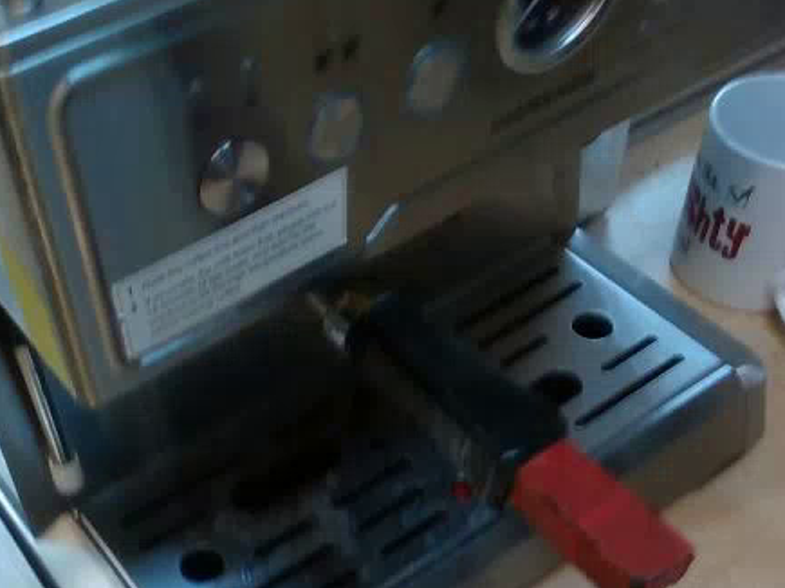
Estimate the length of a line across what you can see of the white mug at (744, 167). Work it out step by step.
Real size ≈ 12.0 cm
Opposite edges: (744, 78), (744, 309)
Size in pixels = 309 - 78 = 231 px
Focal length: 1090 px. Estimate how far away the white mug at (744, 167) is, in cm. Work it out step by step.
Distance from the camera = focal length · real size / size in pixels = 1090 · 12.0 / 231 = 56.6 cm
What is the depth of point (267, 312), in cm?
29.9
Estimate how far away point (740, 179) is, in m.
0.549
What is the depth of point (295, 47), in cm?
24.7
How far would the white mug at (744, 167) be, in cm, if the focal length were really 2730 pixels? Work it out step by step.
Distance from the camera = focal length · real size / size in pixels = 2730 · 12.0 / 231 = 141.8 cm
